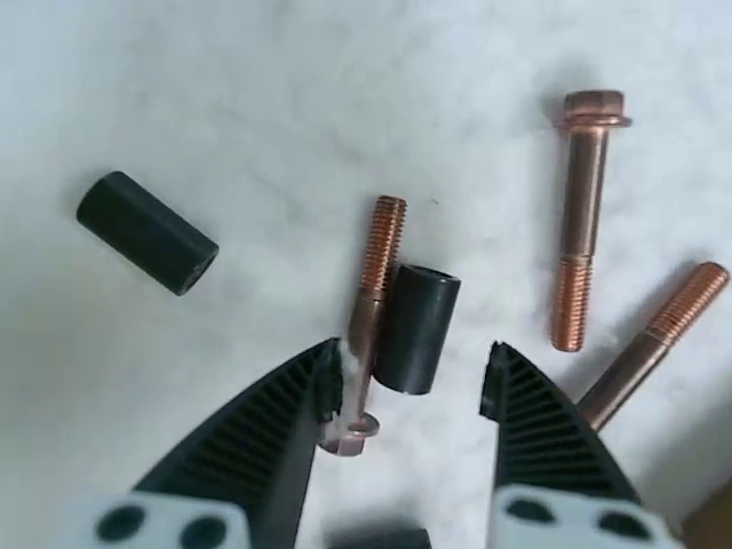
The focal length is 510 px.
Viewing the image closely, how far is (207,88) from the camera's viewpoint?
0.468ft

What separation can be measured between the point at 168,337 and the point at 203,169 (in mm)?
50

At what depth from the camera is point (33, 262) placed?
146mm

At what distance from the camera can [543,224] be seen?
15.2cm

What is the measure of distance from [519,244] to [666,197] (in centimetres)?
4.5

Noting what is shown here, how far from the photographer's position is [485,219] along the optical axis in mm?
151

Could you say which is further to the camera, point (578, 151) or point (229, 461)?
point (578, 151)

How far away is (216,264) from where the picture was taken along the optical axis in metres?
0.15

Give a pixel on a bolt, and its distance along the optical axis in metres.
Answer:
(368,300), 0.143 metres

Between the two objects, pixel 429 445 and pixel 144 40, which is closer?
pixel 144 40

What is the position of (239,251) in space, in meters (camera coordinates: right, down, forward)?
(-0.039, -0.007, 0.149)

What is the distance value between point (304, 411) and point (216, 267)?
6.1 centimetres

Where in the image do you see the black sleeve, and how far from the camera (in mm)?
(418, 329), 139 mm

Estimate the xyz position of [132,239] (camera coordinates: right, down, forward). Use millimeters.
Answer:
(-63, -9, 133)

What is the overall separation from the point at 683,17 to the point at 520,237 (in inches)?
3.02

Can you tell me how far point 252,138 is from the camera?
14.5cm

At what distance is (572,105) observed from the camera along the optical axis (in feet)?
0.45

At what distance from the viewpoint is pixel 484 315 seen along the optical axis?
0.15 m

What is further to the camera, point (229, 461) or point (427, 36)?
point (427, 36)
